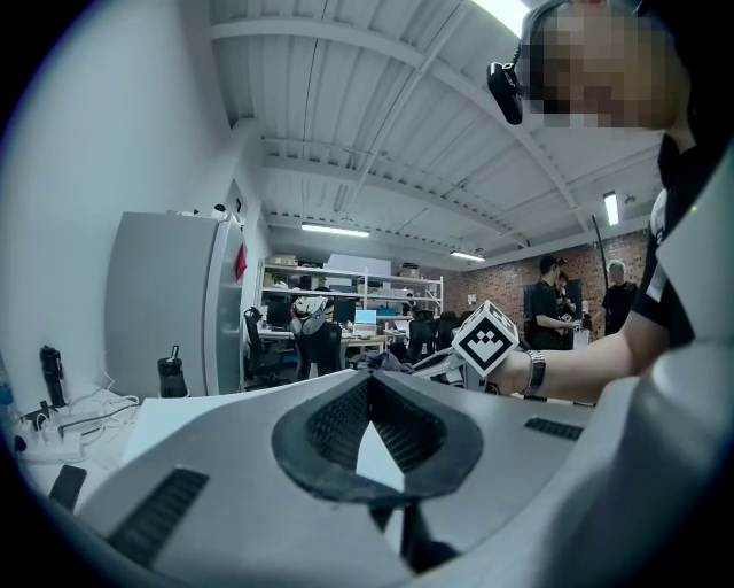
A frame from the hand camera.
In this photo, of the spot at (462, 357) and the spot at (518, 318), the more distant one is the spot at (518, 318).
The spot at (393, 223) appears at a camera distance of 343 centimeters.
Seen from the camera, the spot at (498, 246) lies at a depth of 388 centimeters.
